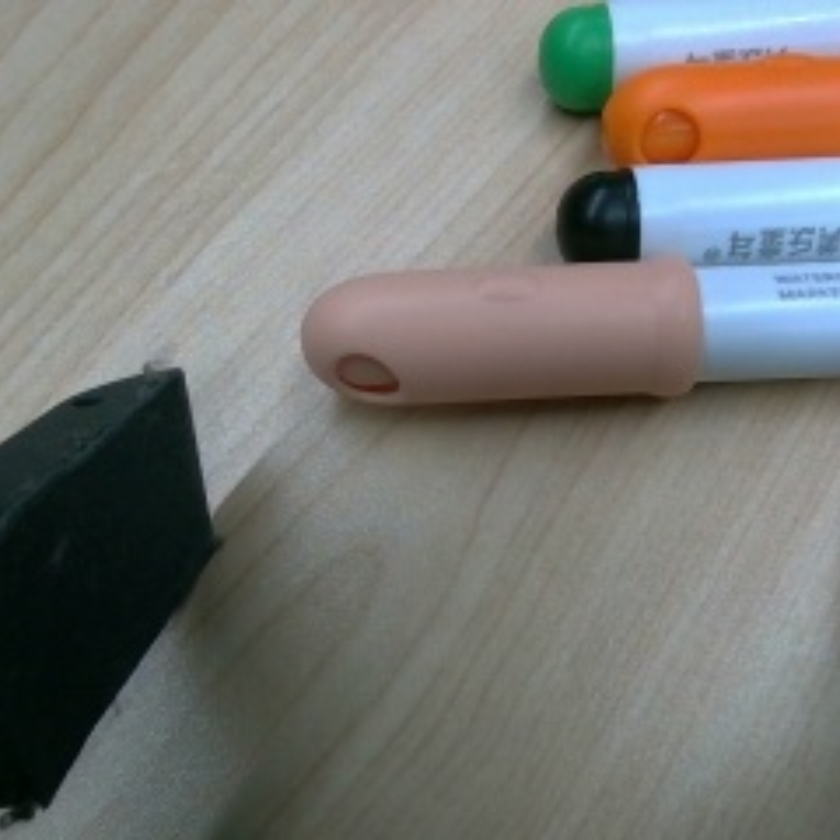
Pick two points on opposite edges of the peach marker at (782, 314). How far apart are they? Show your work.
Real size ≈ 1.3 cm
Opposite edges: (780, 268), (785, 376)
Apparent size = sqrt((785 - 780)^2 + (376 - 268)^2) = 108 px
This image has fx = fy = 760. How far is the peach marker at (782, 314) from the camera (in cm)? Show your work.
Depth = focal length * real size / apparent size = 760 * 1.3 / 108 = 9.1 cm
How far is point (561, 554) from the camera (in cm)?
9.4
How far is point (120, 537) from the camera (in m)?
0.064
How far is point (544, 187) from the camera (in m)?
0.115
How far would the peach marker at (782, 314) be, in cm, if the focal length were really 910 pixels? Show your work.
Depth = focal length * real size / apparent size = 910 * 1.3 / 108 = 11.0 cm
